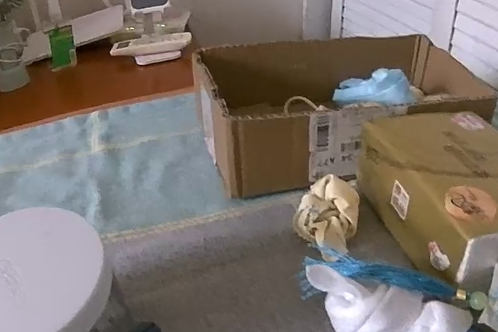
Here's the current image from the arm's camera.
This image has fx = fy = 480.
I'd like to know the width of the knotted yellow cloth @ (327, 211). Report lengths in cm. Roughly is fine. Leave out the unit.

4

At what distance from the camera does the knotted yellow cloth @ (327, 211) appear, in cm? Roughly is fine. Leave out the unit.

30

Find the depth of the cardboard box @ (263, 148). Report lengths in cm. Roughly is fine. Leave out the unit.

32

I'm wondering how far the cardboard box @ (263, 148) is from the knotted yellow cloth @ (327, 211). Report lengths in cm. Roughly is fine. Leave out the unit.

6

